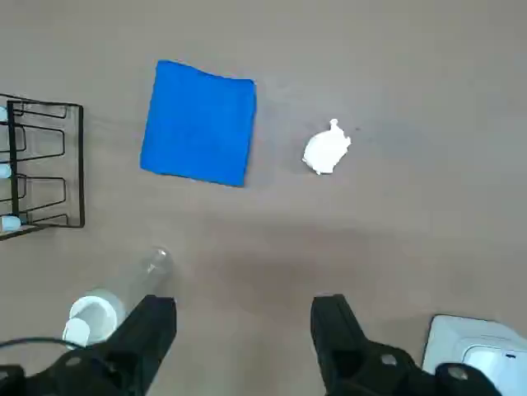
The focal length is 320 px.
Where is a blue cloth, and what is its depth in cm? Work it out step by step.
Position in the image: (198, 132)
Endpoints: (190, 177), (208, 74)
Span in the image = √((208 - 190)² + (177 - 74)²) = 105 px
True span ≈ 17.8 cm
Depth = focal length · true span / span in the image = 320 · 17.8 / 105 = 54.2 cm
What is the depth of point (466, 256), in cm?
59.9
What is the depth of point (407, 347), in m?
0.626
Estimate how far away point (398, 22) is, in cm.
55.1
